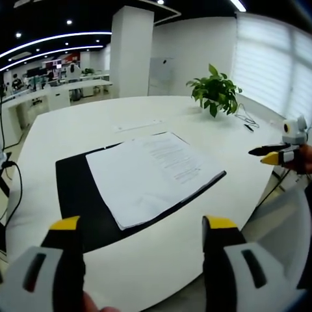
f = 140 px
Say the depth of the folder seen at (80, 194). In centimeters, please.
29.5 centimeters
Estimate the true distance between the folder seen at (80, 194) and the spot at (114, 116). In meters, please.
0.541 meters
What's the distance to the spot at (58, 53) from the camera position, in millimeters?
3972 millimeters
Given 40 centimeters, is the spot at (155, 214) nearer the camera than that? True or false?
True
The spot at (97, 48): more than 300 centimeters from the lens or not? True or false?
True
